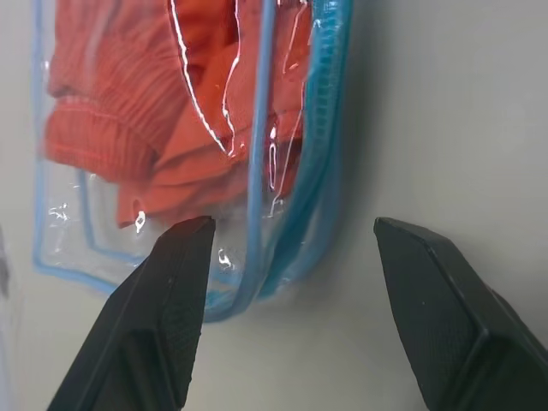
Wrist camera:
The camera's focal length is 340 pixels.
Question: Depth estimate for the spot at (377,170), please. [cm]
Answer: 10.5 centimetres.

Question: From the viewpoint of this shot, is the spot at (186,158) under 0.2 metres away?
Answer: Yes.

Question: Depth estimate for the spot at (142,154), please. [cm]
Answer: 12.5 centimetres.

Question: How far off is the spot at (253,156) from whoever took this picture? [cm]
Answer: 9.5 centimetres.

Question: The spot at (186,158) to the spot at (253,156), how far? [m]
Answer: 0.031 metres.

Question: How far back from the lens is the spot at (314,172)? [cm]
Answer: 9.1 centimetres.

